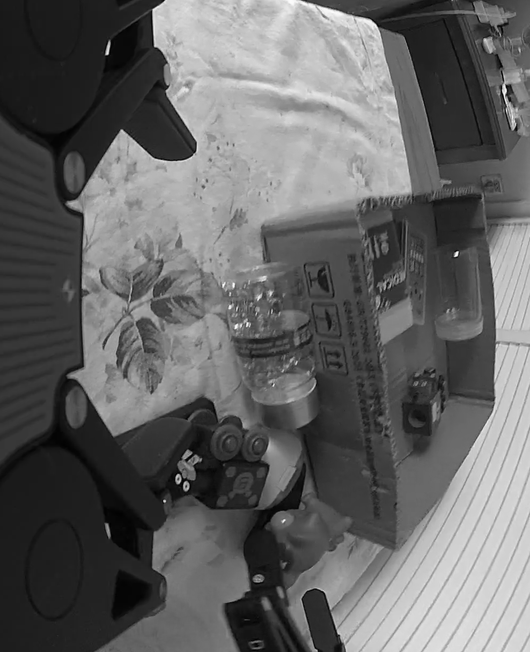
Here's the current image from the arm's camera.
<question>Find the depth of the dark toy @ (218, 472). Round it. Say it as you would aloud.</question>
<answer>Twenty centimetres</answer>
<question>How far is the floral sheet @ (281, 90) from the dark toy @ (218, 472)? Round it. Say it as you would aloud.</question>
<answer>Twenty-five centimetres</answer>
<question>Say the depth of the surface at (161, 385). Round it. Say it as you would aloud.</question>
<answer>Twenty-one centimetres</answer>
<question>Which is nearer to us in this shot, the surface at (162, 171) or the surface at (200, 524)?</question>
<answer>The surface at (162, 171)</answer>
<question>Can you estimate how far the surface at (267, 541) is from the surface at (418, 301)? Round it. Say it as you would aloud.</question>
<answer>Twenty-four centimetres</answer>
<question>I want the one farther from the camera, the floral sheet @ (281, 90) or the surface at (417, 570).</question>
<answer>The surface at (417, 570)</answer>
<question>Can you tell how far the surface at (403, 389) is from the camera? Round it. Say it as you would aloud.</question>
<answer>Thirty-five centimetres</answer>
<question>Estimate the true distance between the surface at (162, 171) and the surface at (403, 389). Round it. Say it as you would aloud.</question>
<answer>Twenty-eight centimetres</answer>
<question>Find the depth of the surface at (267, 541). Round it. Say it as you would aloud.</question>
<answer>Twenty centimetres</answer>
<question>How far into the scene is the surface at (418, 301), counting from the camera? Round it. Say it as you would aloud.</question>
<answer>Thirty-four centimetres</answer>
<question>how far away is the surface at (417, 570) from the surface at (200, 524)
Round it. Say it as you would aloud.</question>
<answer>Forty-one centimetres</answer>
